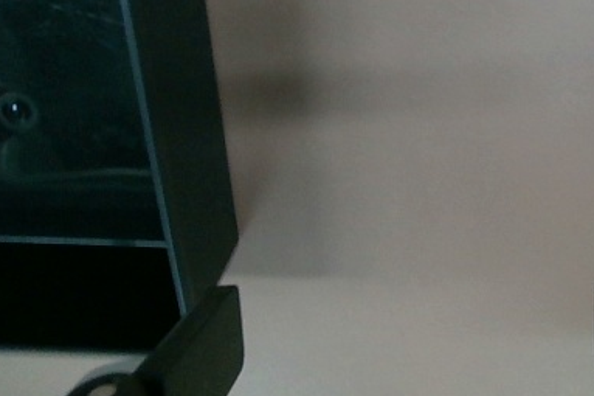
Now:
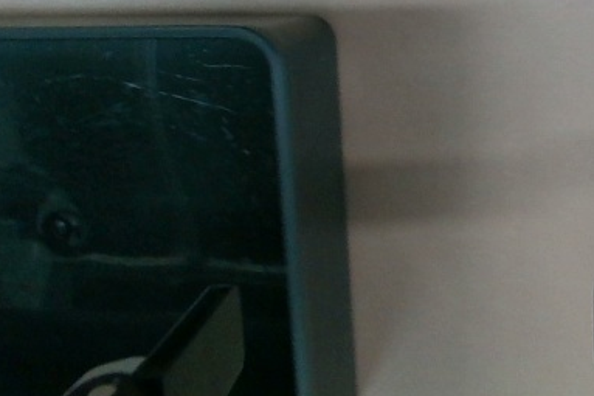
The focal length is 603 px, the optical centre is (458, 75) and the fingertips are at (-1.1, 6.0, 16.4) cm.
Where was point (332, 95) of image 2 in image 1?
[199, 18]
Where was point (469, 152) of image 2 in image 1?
[319, 69]
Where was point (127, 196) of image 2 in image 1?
[61, 88]
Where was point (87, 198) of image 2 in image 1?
[32, 89]
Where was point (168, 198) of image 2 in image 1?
[90, 89]
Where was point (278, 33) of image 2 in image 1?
out of view
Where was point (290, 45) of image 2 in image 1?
out of view
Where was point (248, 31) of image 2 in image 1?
out of view
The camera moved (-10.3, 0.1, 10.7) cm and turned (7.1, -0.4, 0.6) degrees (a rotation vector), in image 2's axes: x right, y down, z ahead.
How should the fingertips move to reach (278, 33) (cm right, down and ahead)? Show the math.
In image 1: out of view, so can't triangulate
Depth ≈ 19.8 cm
Right of the camera = (x - centre x) · depth / focal length = (278 - 458) · 19.8 / 603 = -5.9 cm
Down from the camera = (y - centre y) · depth / focal length = (33 - 75) · 19.8 / 603 = -1.4 cm
From the fingertips = (right, down, depth) - fingertips = (-5.9, -1.4, 19.8) - (-1.1, 6.0, 16.4) = (-4.8, -7.4, 3.4) cm
Between the fingers? no
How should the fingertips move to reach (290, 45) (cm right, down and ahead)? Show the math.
In image 1: out of view, so can't triangulate
Depth ≈ 19.8 cm
Right of the camera = (x - centre x) · depth / focal length = (290 - 458) · 19.8 / 603 = -5.5 cm
Down from the camera = (y - centre y) · depth / focal length = (45 - 75) · 19.8 / 603 = -1.0 cm
From the fingertips = (right, down, depth) - fingertips = (-5.5, -1.0, 19.8) - (-1.1, 6.0, 16.4) = (-4.4, -7.0, 3.4) cm
Between the fingers? no
